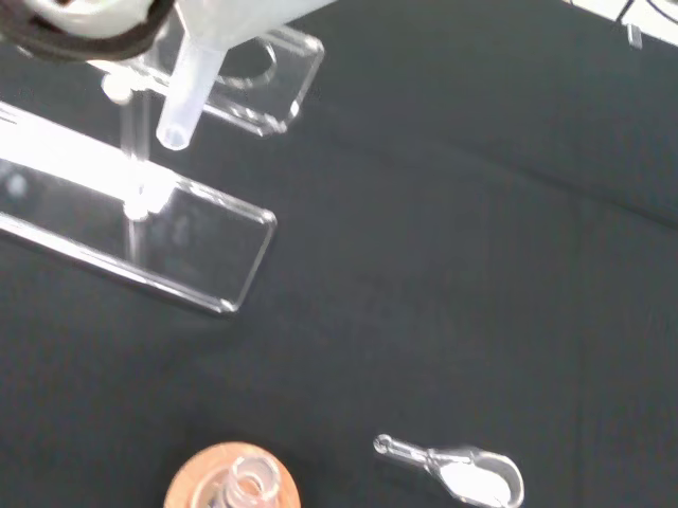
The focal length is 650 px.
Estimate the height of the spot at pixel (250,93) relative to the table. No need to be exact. It's 19 cm up.
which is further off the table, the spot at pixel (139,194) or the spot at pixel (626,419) The spot at pixel (139,194) is higher.
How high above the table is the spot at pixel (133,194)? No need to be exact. Its height is 2 cm.
